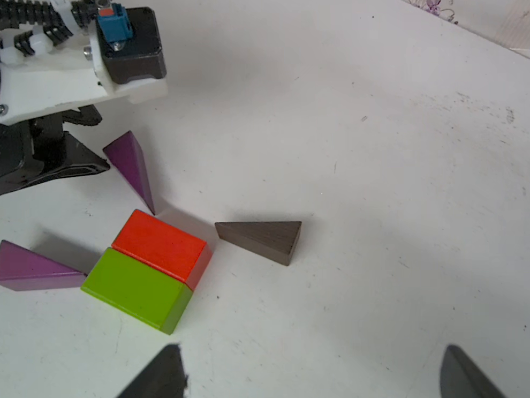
To center on the green brick, the arm must translate left.
